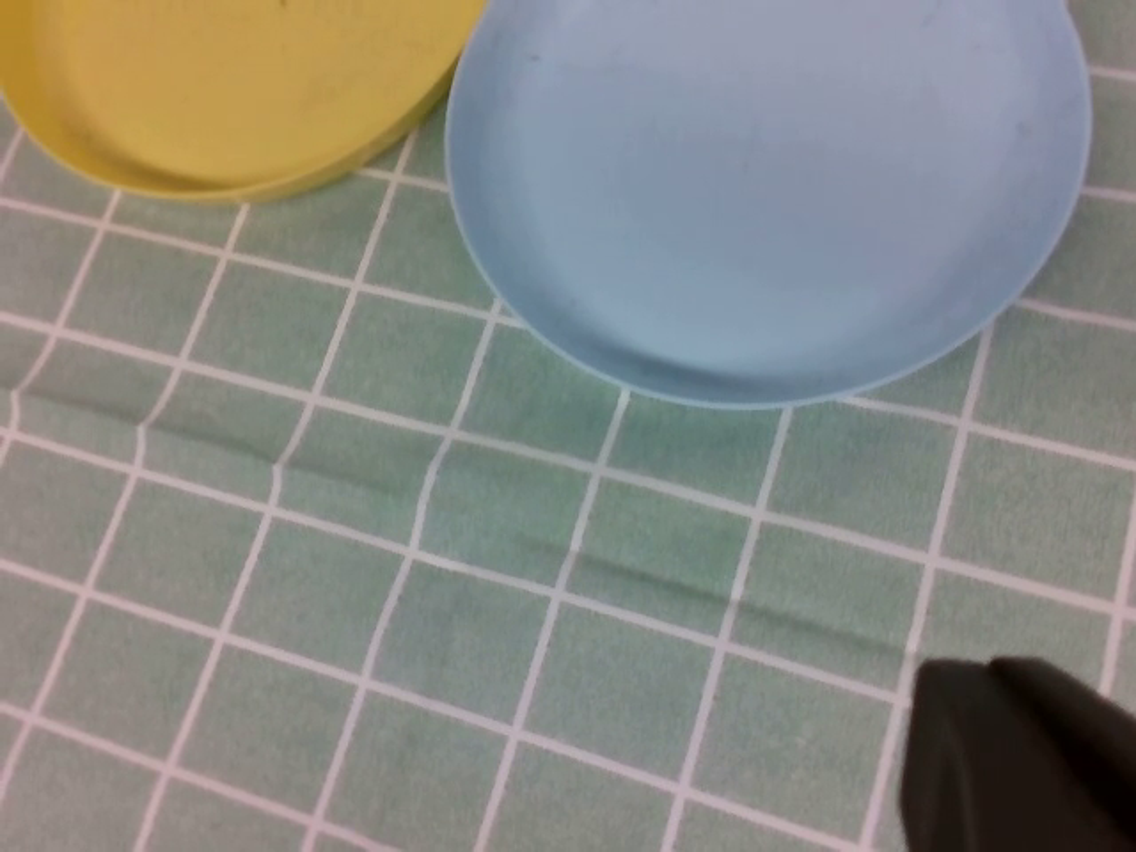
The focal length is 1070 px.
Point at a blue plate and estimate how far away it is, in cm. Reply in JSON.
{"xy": [764, 178], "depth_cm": 34.0}
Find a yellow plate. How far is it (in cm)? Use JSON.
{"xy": [233, 73], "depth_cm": 37.8}
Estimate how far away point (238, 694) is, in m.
0.322
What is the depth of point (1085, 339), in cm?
31.3
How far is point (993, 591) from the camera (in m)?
0.297
